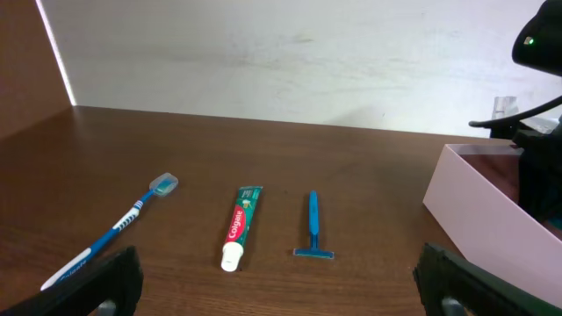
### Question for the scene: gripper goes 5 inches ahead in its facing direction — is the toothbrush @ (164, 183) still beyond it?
Yes

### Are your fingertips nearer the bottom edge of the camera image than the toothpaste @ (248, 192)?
Yes

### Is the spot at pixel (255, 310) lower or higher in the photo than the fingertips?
Lower

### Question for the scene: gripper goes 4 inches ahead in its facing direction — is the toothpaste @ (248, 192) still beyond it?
Yes

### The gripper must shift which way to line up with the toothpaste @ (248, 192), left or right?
Left

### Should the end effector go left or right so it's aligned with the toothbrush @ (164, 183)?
Left

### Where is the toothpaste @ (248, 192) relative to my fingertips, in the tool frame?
Left by 1.7 inches / down by 5.4 inches / forward by 10.0 inches

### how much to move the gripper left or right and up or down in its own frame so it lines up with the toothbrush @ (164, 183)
Left by 6.4 inches / down by 5.3 inches

